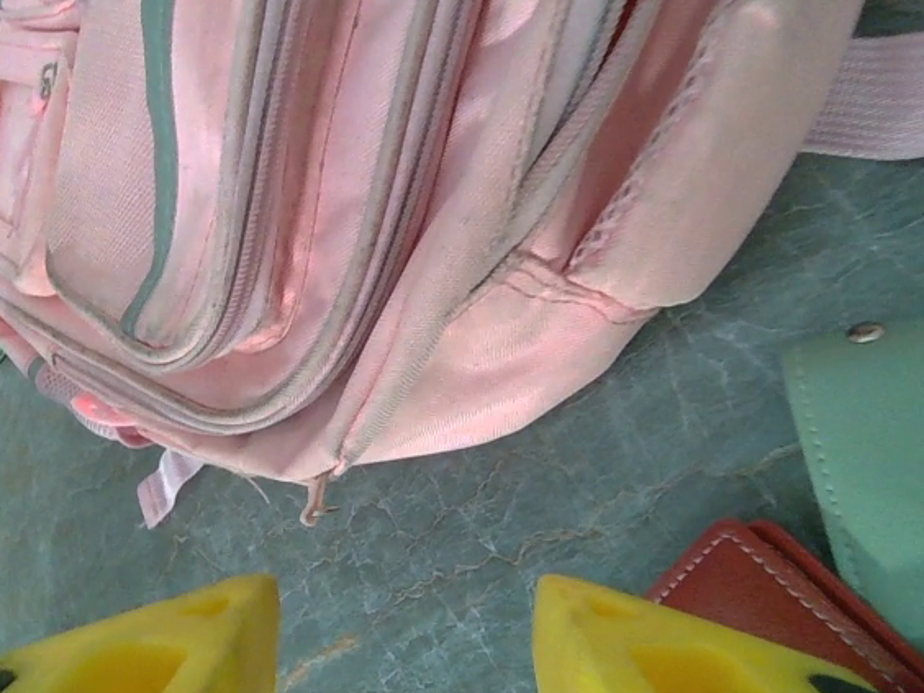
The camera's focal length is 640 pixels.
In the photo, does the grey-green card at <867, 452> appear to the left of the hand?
Nope
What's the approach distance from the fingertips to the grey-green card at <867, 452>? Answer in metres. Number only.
0.039
